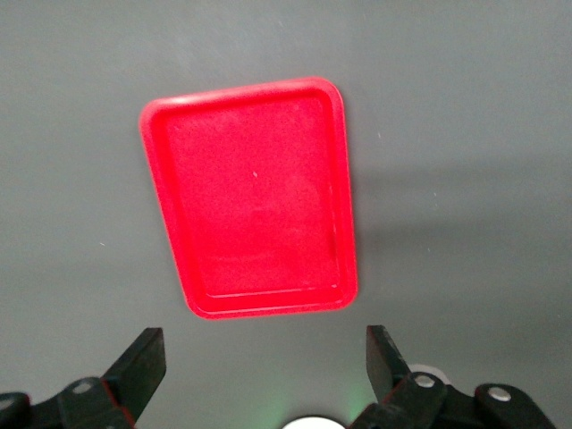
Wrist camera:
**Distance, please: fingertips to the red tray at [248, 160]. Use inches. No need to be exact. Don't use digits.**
fourteen inches

